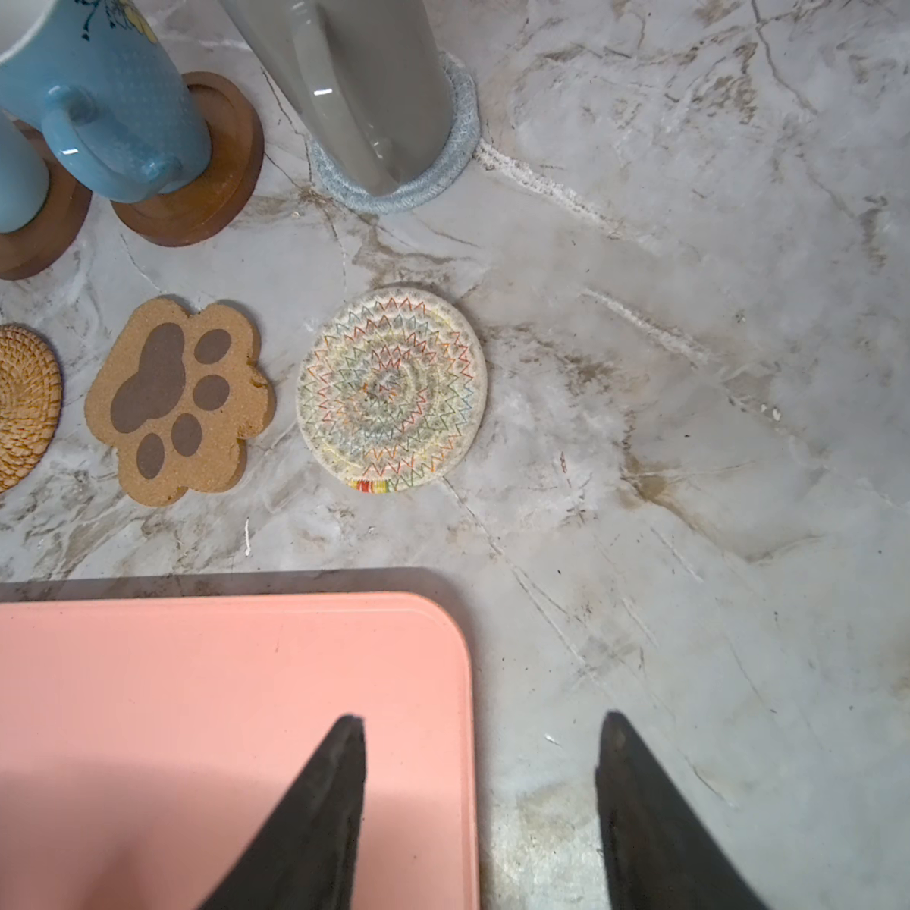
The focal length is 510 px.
which way to nudge the arm for the grey-blue coaster at pixel 459,149, left or right -> left
Which gripper-frame move puts the fingers right at the brown wooden coaster at pixel 25,230? -> 12.2 inches left, 2.3 inches up, 12.0 inches forward
wrist view, how much up or down to line the jaws with the grey-blue coaster at pixel 459,149? -> 4.0 inches up
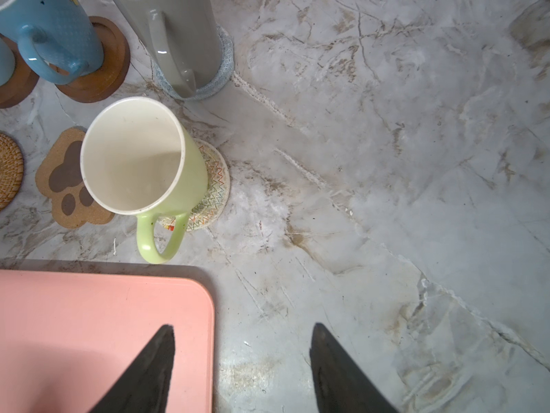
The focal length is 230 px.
which way to nudge the arm for the paw coaster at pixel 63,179, left or right -> left
Which gripper-frame move puts the fingers right at the green mug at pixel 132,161? -> 4.2 inches left, 0.9 inches up, 6.0 inches forward
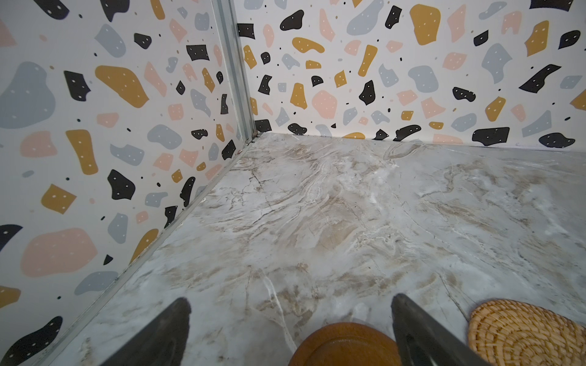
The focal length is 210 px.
which way to nudge the arm for the wooden disc at pixel 345,345, left or right -> right
